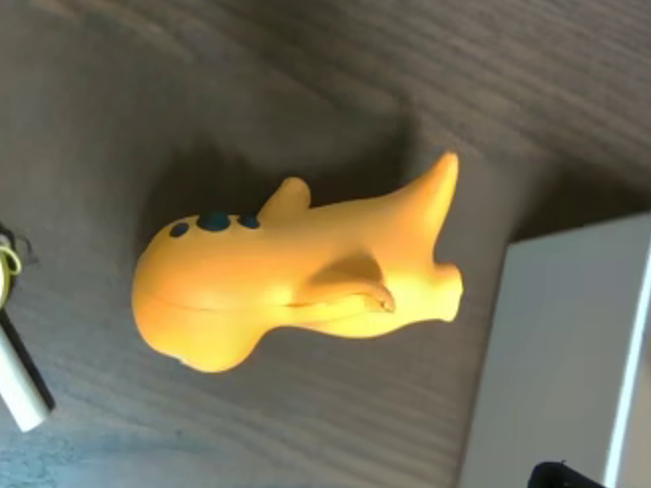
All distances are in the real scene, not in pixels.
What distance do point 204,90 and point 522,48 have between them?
0.578 ft

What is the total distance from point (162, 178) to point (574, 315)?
19.4 cm

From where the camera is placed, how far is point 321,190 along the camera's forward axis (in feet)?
1.097

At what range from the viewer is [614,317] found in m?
0.272

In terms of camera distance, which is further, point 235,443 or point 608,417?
point 235,443

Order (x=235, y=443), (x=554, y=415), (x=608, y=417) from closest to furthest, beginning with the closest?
(x=608, y=417)
(x=554, y=415)
(x=235, y=443)

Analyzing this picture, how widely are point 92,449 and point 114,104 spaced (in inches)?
6.58

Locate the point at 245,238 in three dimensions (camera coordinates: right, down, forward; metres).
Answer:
(-0.032, -0.002, 0.257)

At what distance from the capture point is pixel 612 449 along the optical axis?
0.825 feet

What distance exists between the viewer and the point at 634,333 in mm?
261

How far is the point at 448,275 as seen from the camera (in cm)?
28.6

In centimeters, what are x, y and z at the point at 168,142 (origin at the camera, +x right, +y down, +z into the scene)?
(-7.8, -5.1, 31.5)

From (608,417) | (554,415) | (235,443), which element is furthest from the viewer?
(235,443)

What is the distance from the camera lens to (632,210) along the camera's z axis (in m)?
0.384

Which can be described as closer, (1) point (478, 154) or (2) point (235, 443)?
(2) point (235, 443)

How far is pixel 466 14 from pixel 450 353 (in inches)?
7.13

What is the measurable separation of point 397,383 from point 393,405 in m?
0.011

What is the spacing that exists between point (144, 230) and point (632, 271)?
0.207 m

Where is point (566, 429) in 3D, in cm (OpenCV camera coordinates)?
(9.4, 7.4, 27.6)

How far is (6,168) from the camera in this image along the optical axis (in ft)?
0.952

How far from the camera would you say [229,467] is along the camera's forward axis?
0.305 m

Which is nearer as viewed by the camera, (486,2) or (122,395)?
(122,395)

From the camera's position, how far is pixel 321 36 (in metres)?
0.345
